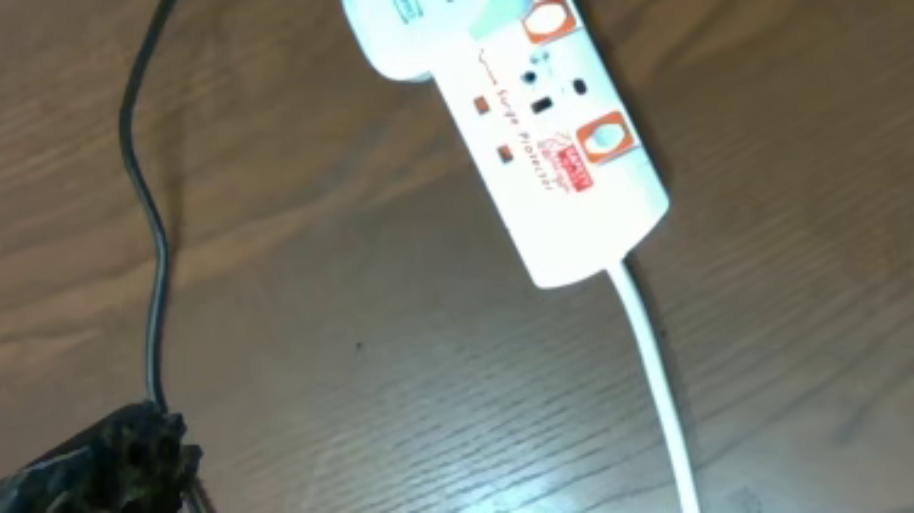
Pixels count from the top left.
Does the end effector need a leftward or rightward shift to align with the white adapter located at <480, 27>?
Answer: left
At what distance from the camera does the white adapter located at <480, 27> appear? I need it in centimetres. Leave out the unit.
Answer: 29.3
